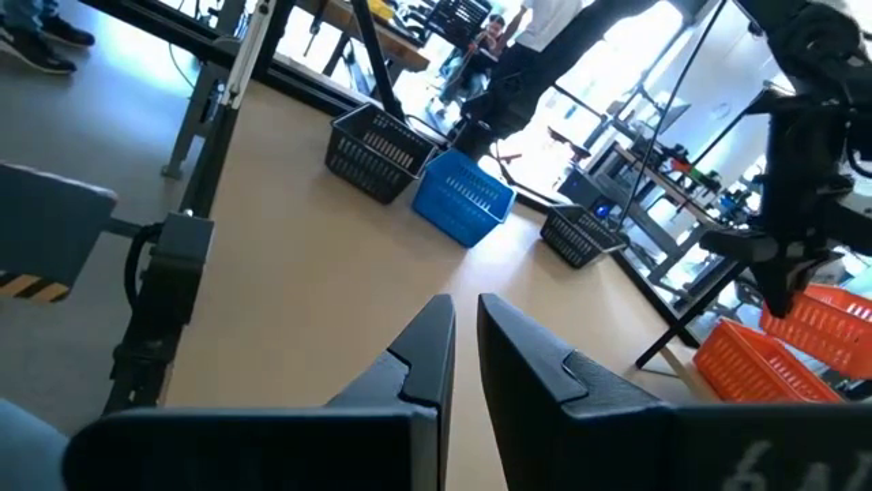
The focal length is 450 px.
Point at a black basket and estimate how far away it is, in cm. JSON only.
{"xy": [579, 237], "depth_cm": 69.5}
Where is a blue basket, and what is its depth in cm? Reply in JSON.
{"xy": [465, 202], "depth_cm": 51.4}
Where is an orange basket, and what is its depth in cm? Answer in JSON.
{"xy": [750, 367], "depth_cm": 45.9}
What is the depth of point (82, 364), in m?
0.86
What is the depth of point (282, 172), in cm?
44.0
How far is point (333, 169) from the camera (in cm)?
49.3
